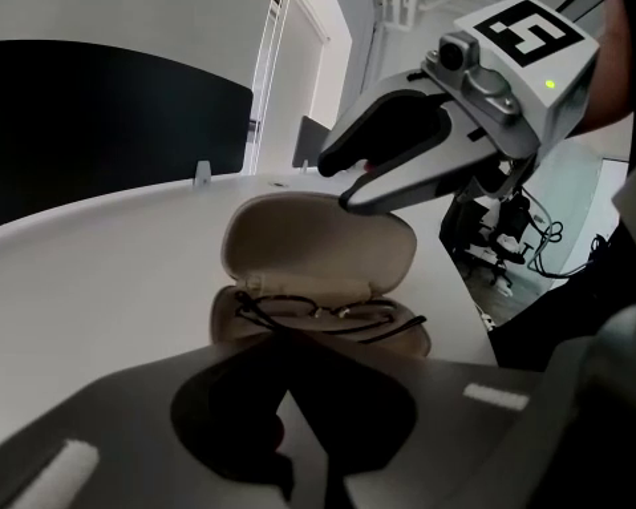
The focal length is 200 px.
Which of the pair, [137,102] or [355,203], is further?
[137,102]

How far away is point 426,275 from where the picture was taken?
1.035 ft

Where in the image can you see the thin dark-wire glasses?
(320, 311)

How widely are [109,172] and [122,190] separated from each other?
0.04 meters

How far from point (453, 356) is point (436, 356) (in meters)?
0.02

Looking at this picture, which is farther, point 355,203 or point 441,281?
point 441,281

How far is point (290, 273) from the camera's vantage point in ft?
0.54

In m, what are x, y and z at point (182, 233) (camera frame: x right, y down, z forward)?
(-0.180, -0.026, 0.229)

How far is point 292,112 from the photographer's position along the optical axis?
109.1 centimetres

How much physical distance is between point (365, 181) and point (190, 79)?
0.42 metres

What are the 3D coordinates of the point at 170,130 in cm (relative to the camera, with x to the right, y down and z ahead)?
(-27.5, -23.5, 27.5)

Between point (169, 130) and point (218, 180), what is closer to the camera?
point (169, 130)

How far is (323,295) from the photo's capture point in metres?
0.16

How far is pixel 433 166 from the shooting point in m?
0.11

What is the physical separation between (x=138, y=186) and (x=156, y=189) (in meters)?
0.05

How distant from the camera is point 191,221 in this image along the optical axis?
26.1 cm

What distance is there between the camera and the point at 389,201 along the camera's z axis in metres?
0.12

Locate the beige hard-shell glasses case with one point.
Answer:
(320, 247)

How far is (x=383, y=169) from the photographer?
119mm
